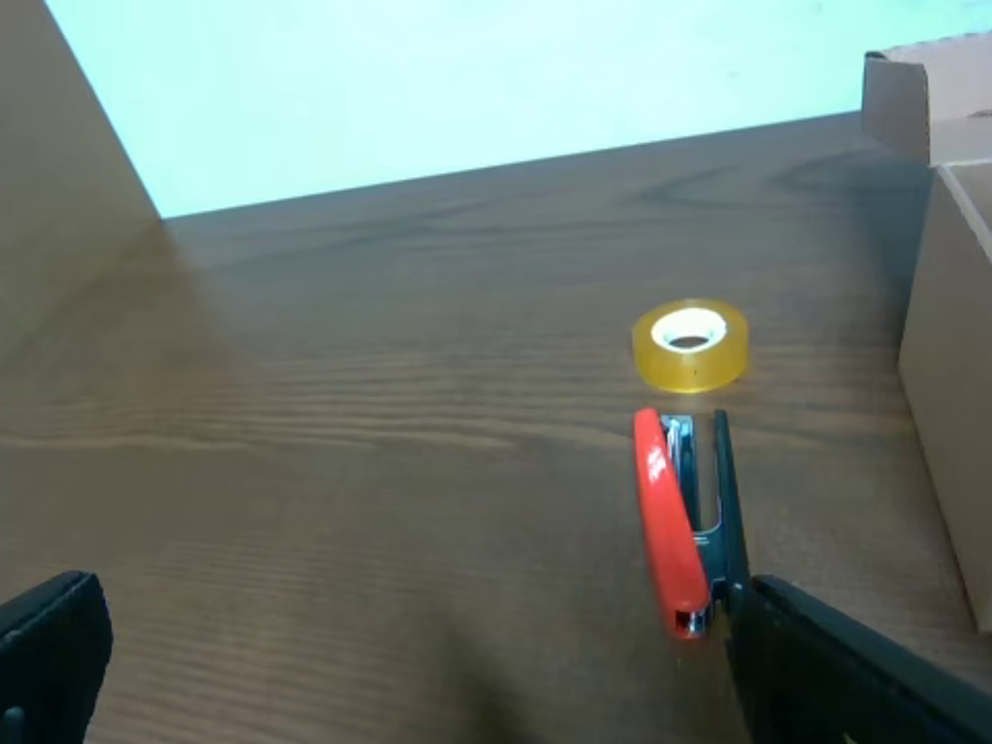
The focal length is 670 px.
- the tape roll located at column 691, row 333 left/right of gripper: Right
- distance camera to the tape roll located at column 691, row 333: 342 mm
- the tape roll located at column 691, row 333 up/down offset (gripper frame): 60 mm down
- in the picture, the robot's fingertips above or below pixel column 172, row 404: Below
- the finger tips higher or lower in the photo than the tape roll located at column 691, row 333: Lower
